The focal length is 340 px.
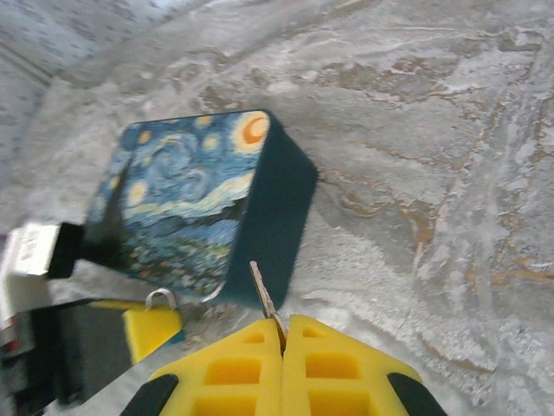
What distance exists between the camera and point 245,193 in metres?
0.206

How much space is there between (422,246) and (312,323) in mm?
157

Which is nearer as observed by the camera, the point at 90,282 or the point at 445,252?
the point at 445,252

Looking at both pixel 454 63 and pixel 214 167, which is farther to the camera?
pixel 454 63

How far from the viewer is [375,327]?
8.44 inches

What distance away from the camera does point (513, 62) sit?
0.766 ft

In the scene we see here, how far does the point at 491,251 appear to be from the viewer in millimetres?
198

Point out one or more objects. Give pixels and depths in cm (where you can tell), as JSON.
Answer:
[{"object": "padlock", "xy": [152, 328], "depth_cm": 23.2}, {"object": "marble table", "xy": [450, 130], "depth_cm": 23.8}, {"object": "tin", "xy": [186, 204], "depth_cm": 23.0}, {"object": "key", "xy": [263, 298]}]

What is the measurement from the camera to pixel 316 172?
0.277 m

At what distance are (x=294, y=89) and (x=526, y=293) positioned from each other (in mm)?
251

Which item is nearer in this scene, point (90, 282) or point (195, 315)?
point (195, 315)

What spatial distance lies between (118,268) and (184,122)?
12.0 cm

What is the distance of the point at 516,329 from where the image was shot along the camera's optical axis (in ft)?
0.587

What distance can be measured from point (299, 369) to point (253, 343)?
0.049ft

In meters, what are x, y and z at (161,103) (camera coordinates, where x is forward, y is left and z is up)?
(0.446, 0.155, 0.139)

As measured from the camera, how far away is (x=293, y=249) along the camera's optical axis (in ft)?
0.835

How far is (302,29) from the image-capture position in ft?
1.183

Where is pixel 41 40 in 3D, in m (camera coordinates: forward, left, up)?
(0.665, 0.469, 0.334)
